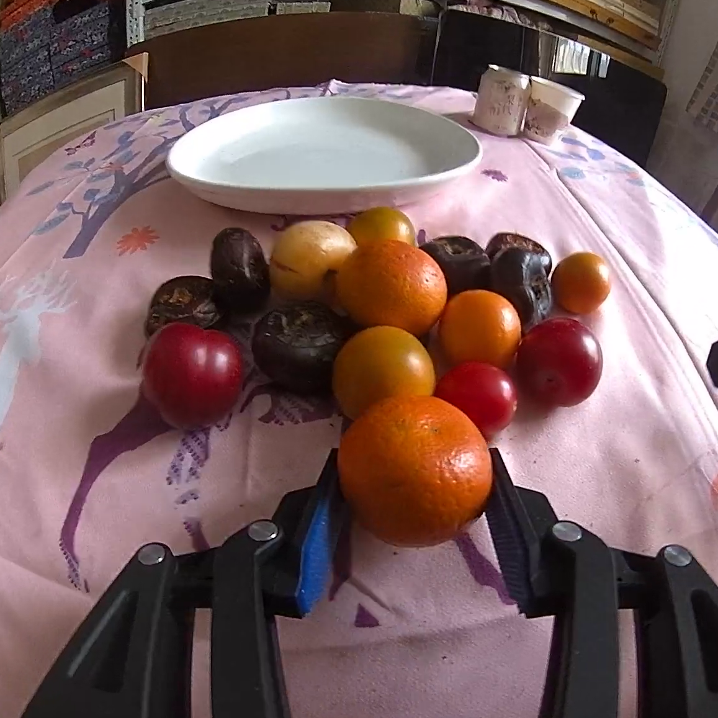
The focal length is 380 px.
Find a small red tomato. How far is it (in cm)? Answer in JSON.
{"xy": [479, 389], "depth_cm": 13.8}
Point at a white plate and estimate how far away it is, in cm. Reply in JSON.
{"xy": [317, 154], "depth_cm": 29.3}
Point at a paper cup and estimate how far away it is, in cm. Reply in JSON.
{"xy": [555, 103], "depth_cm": 37.0}
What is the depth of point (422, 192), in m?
0.224
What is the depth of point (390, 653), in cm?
9.5
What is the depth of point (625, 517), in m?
0.133
